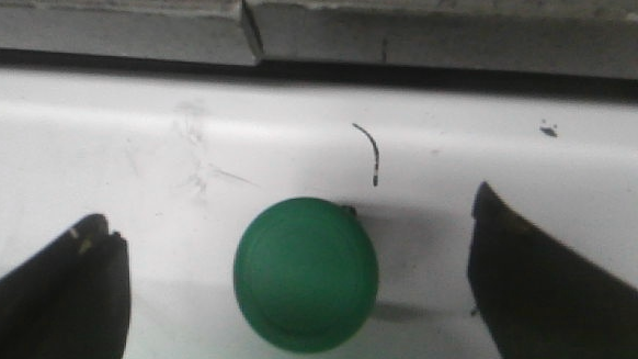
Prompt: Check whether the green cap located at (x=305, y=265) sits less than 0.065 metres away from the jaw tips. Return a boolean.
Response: true

